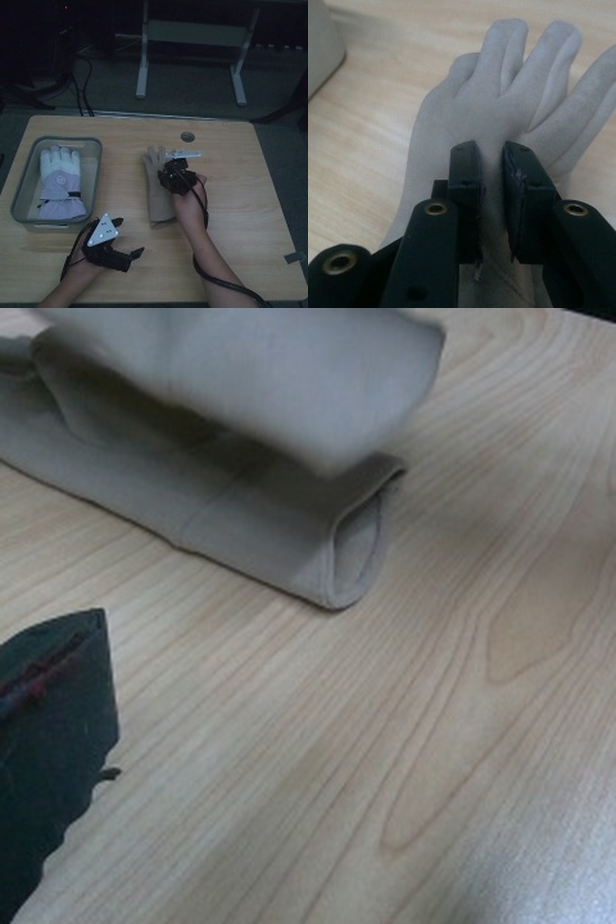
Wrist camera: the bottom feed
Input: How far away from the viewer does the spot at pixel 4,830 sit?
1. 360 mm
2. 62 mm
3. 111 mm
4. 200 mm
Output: 2.
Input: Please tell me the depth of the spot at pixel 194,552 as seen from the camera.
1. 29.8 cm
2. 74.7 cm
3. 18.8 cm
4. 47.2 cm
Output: 3.
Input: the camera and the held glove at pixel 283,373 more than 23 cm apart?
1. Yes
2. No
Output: 2.
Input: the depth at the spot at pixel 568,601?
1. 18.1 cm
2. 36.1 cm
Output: 1.
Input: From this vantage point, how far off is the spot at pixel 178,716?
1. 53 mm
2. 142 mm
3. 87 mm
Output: 2.
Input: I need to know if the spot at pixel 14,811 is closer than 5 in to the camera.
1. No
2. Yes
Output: 2.
